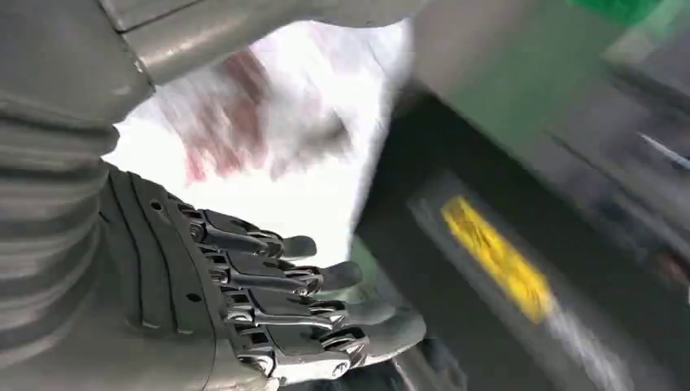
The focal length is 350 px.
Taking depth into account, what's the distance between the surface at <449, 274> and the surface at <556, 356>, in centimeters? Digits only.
9
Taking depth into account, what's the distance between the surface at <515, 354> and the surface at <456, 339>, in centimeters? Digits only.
4
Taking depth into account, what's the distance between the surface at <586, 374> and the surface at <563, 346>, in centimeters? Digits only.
2
